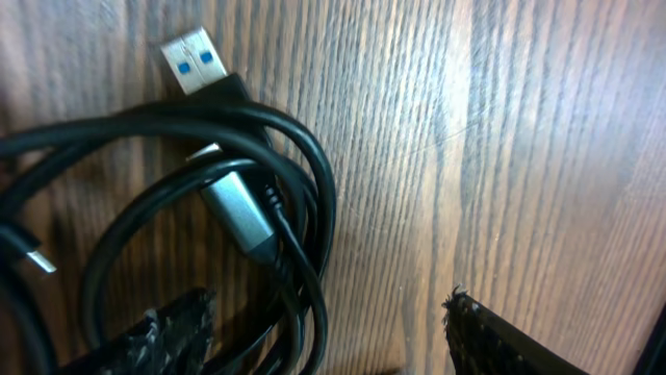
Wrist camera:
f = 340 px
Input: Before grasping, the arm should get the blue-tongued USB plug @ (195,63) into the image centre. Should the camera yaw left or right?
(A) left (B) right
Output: A
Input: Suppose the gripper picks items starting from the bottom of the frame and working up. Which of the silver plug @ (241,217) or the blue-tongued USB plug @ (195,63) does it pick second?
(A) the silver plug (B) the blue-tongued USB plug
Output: B
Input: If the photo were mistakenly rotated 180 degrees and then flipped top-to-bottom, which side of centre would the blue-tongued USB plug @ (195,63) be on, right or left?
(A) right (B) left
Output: A
